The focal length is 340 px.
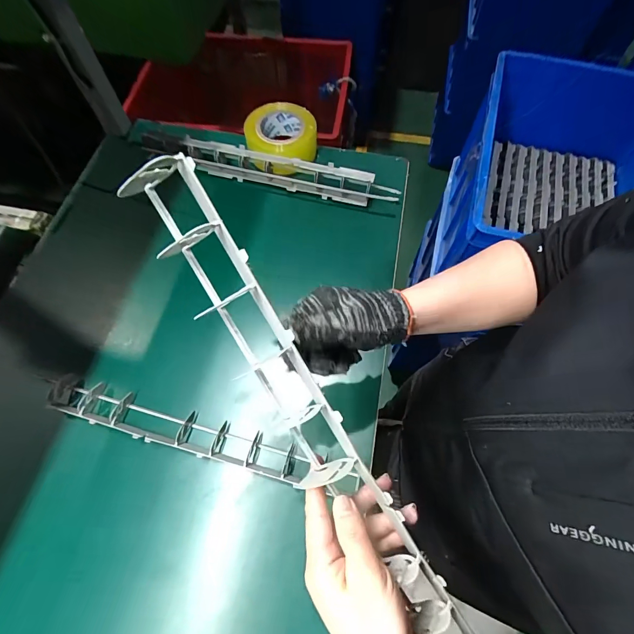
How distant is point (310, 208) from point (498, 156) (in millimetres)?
584

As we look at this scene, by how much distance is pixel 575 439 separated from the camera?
186mm

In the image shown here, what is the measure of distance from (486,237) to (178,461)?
1.956 ft

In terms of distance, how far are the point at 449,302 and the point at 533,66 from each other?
0.790m

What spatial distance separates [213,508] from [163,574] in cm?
8.5

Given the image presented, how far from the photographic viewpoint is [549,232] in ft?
1.140

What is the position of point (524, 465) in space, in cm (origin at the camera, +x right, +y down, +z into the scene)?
(12.8, 9.2, 20.7)

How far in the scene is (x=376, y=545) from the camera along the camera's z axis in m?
0.269

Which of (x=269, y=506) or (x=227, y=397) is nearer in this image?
(x=269, y=506)

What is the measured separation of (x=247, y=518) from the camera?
42.3 cm

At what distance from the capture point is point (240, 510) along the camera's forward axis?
1.398ft

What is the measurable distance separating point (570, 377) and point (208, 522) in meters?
0.424

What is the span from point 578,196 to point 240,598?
1067mm

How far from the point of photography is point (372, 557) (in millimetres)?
232

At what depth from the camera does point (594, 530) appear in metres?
0.164

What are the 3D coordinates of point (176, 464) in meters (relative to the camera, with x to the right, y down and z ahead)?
(-0.183, 0.194, 0.448)

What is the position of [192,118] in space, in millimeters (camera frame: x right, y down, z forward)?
(-461, -737, 1313)

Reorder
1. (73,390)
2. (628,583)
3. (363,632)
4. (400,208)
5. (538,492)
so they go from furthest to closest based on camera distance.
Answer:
(400,208) → (73,390) → (363,632) → (538,492) → (628,583)

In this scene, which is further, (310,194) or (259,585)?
(310,194)

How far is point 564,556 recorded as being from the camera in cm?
17.6

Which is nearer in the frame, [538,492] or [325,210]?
[538,492]

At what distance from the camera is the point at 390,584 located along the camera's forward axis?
0.224 m

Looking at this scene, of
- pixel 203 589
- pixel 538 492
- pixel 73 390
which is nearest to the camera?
pixel 538 492
